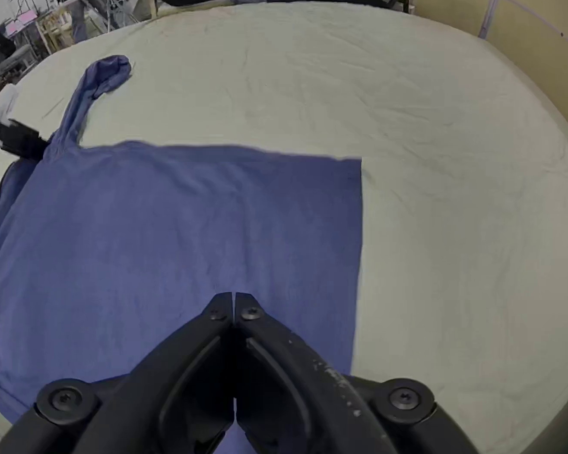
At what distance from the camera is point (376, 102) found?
30.3 centimetres

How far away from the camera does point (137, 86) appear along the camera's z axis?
1.079ft

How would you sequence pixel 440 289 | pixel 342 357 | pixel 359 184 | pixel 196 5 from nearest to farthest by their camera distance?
pixel 342 357 → pixel 440 289 → pixel 359 184 → pixel 196 5

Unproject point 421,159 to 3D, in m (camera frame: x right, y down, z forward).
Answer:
(0.166, -0.073, 0.257)

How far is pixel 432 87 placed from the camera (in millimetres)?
334

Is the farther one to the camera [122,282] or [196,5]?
[196,5]

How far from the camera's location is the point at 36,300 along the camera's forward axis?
161mm

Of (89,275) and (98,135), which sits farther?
(98,135)

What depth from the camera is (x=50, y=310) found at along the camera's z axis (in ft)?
0.525

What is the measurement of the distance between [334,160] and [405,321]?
170mm

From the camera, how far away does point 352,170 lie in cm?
24.6

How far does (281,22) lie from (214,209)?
54.1cm

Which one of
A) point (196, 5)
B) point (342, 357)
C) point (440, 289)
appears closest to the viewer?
point (342, 357)

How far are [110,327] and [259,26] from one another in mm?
645

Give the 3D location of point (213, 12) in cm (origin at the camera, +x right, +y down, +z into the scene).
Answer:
(-19.1, -66.4, 53.8)

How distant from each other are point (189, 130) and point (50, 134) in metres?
0.306

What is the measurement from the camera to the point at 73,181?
0.228 meters

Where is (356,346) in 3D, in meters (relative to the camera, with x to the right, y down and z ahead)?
(0.059, 0.093, 0.175)

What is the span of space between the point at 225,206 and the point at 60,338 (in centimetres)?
21.4

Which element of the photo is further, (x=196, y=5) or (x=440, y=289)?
(x=196, y=5)

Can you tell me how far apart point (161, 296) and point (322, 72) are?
37.7 cm

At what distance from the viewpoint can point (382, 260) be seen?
0.675 feet

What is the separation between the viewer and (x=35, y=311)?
15.6 centimetres
